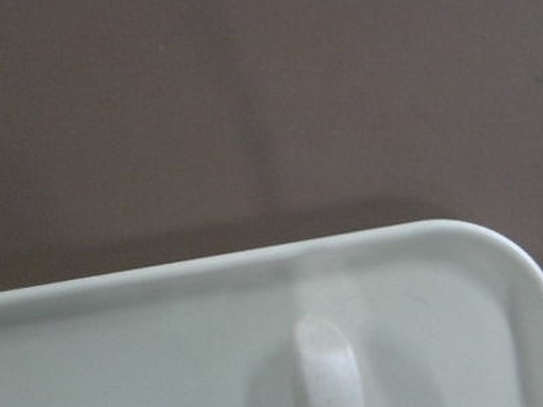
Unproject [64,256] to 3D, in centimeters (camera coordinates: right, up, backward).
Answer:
(-5.6, -1.4, -17.2)

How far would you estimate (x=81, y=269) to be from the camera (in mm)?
172

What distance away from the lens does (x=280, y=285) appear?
0.17 m

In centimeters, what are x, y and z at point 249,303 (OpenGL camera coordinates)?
(-0.6, -2.7, -17.2)

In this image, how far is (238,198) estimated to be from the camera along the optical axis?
0.17m

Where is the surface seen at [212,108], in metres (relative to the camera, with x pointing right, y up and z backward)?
(-0.016, 0.026, -0.171)

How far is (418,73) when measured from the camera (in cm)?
17.1

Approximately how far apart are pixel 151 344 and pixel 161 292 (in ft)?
0.05

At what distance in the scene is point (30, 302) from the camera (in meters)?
0.17

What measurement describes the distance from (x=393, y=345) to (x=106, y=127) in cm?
9.8

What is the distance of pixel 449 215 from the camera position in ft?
0.57

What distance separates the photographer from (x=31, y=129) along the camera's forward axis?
6.71 inches

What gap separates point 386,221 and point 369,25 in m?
0.05

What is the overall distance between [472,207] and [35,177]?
4.70 inches

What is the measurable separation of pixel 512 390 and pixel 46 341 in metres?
0.13

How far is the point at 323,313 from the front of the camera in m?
0.17

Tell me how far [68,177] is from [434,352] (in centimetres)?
11.1

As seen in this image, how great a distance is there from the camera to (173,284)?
171mm
